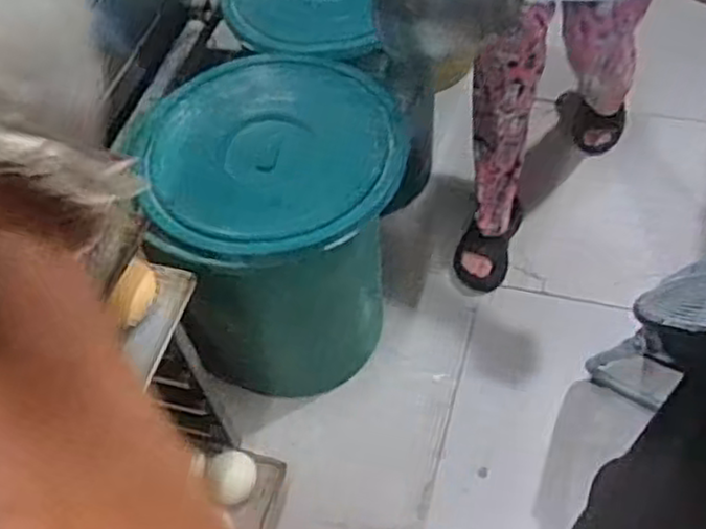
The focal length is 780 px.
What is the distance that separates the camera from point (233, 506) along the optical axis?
1.35 meters

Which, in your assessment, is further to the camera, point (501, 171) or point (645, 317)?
point (501, 171)

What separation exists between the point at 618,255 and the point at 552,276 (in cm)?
15.7

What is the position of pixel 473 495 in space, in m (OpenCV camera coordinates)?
(0.222, 0.425, 1.423)

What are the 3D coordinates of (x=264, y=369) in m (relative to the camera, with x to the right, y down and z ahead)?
(-0.172, 0.203, 1.501)

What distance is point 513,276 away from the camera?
5.308 ft

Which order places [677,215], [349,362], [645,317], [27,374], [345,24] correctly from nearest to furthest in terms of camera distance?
[27,374]
[645,317]
[345,24]
[349,362]
[677,215]

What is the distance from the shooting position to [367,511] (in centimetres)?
139.7

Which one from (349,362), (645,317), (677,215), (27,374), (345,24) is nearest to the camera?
(27,374)

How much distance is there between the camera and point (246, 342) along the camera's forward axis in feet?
4.88

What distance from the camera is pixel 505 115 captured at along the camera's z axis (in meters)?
1.39

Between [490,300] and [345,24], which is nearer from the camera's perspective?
[345,24]

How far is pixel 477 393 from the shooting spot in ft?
4.99

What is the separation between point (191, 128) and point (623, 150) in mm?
1018

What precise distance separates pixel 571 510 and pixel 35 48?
1.39 m

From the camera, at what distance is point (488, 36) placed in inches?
41.83

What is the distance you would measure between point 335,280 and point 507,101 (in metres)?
0.48

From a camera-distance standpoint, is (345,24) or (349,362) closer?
(345,24)

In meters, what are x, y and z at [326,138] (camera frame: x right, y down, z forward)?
(-0.042, -0.205, 1.262)

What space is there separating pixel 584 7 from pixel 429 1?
35.9 centimetres

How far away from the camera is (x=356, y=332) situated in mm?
1556

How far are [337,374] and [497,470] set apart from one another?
357mm

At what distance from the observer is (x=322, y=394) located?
1.52 meters
